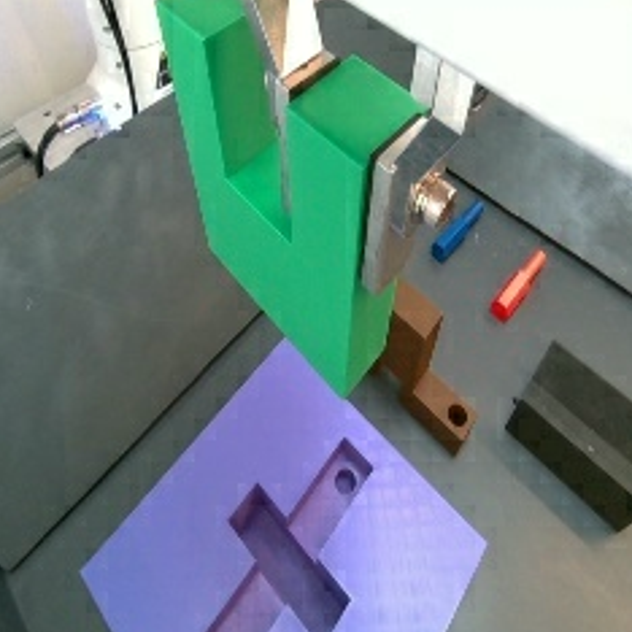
Range to pixel (247, 355)?
[a] 48.6 centimetres [b] 29.3 centimetres [c] 10.7 centimetres [d] 17.7 centimetres
Answer: [a] 48.6 centimetres
Range to pixel (357, 303)?
[a] 16.0 centimetres [b] 27.4 centimetres [c] 46.7 centimetres [d] 79.8 centimetres
Answer: [a] 16.0 centimetres
Range to pixel (76, 395)?
[a] 39.6 centimetres [b] 23.3 centimetres [c] 67.3 centimetres [d] 114.4 centimetres
Answer: [a] 39.6 centimetres
Range to pixel (417, 344)?
[a] 157.4 centimetres [b] 38.8 centimetres [c] 78.1 centimetres [d] 317.0 centimetres
Answer: [b] 38.8 centimetres
Range to pixel (33, 441)?
[a] 37.6 centimetres [b] 99.5 centimetres [c] 61.1 centimetres
Answer: [a] 37.6 centimetres
Range to pixel (144, 530)?
[a] 52.5 centimetres [b] 34.1 centimetres
Answer: [b] 34.1 centimetres
